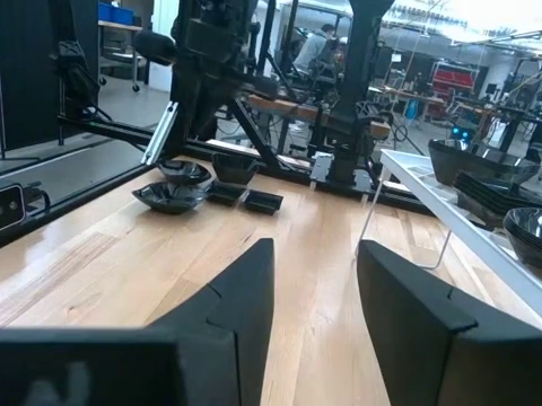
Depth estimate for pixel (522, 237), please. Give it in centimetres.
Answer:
It's 21.4 centimetres away.
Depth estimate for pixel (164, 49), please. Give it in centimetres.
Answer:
It's 44.5 centimetres away.
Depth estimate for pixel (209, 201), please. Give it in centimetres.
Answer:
It's 60.1 centimetres away.
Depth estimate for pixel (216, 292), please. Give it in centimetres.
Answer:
It's 7.2 centimetres away.
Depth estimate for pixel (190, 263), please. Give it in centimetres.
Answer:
It's 42.5 centimetres away.
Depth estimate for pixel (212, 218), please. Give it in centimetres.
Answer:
It's 54.7 centimetres away.
